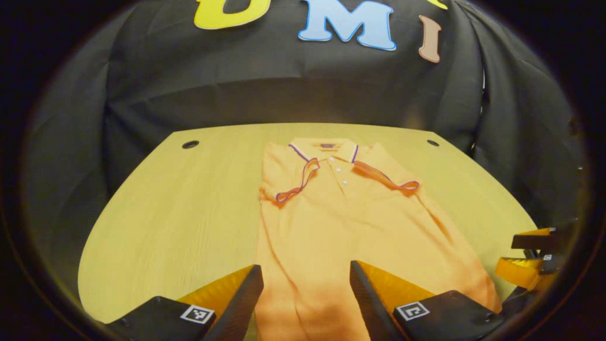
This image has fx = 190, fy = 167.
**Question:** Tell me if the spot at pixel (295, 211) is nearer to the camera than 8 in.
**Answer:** no

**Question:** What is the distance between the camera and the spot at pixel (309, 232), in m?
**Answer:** 0.244 m, roughly.

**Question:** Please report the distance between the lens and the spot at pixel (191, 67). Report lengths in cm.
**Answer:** I'd estimate 50.5 cm.

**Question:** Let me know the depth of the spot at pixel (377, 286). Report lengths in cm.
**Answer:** It's roughly 8.9 cm from the lens.

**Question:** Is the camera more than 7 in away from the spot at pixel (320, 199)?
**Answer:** yes

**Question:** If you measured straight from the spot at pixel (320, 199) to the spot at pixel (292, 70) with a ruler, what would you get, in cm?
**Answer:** It's about 53.1 cm.

